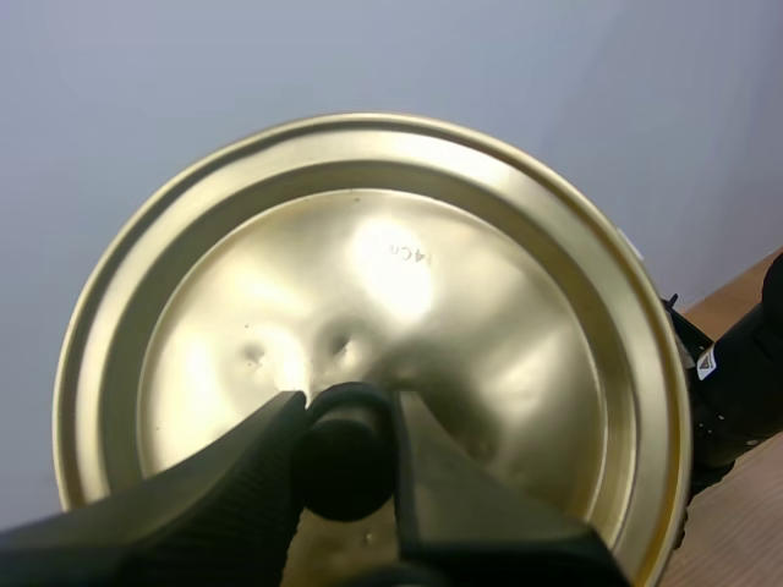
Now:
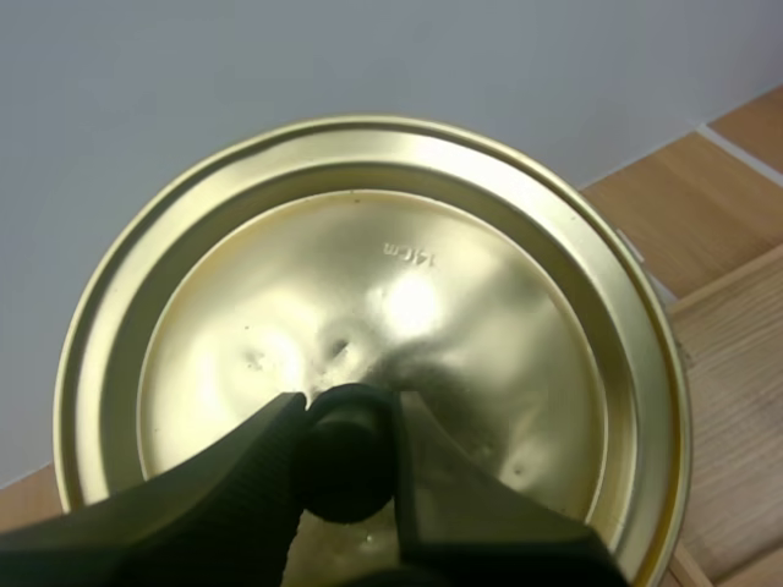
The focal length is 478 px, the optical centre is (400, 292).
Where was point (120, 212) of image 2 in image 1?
hidden
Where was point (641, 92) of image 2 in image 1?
hidden
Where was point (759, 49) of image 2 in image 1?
[685, 275]
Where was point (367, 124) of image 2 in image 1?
moved
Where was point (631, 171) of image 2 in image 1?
hidden
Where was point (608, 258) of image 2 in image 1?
moved
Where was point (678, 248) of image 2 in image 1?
hidden
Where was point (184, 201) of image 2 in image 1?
moved
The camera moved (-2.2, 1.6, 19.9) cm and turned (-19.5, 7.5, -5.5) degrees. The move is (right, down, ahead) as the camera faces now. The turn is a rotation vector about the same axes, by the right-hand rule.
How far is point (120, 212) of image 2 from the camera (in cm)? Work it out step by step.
In image 1: hidden, so can't triangulate
Estimated depth ≈ 27.5 cm
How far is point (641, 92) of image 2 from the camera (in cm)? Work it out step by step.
In image 1: hidden, so can't triangulate
Estimated depth ≈ 40.3 cm
